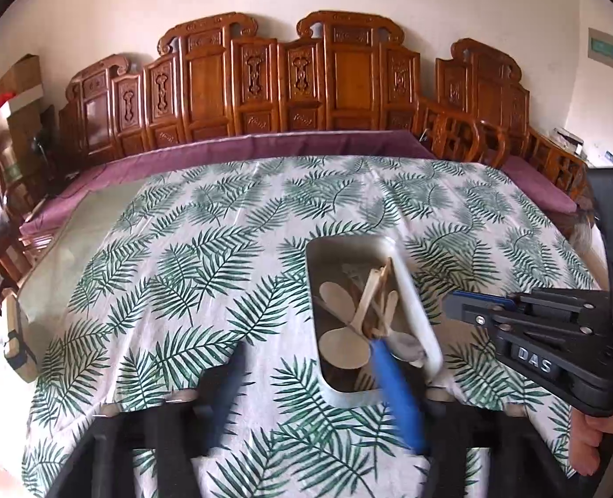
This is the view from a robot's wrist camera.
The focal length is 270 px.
Compare the depth of the leaf-print tablecloth at x=172, y=284 and point x=364, y=143. Which is farther? Answer in a sentence.
=> Looking at the leaf-print tablecloth at x=172, y=284 and point x=364, y=143, the one further back is point x=364, y=143.
Compare the depth of point x=409, y=481 and point x=433, y=154. Which is farther? Answer in a sentence.
=> Looking at point x=409, y=481 and point x=433, y=154, the one further back is point x=433, y=154.
Compare the depth of point x=352, y=63 and point x=449, y=259. Which is farther? Answer in a sentence.
=> Looking at point x=352, y=63 and point x=449, y=259, the one further back is point x=352, y=63.
Depth of point x=296, y=110 from the viewer? A rough figure will do. Answer in a sentence.
=> The distance between the camera and point x=296, y=110 comes out to 1178 mm.
For this image, is point x=229, y=137 less than 2000 mm away from the camera? Write 1 for yes and 0 for no.
=> 1
